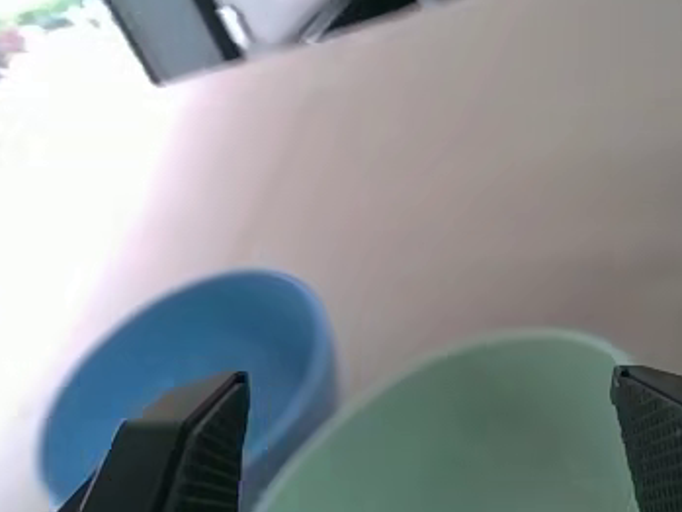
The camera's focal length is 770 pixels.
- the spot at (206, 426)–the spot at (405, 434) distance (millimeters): 183
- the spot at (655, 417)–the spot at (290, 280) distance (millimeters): 254
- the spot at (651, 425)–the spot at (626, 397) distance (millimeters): 9
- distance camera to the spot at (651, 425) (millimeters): 90
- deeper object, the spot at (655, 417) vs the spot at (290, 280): spot at (290, 280)
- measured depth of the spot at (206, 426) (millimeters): 81
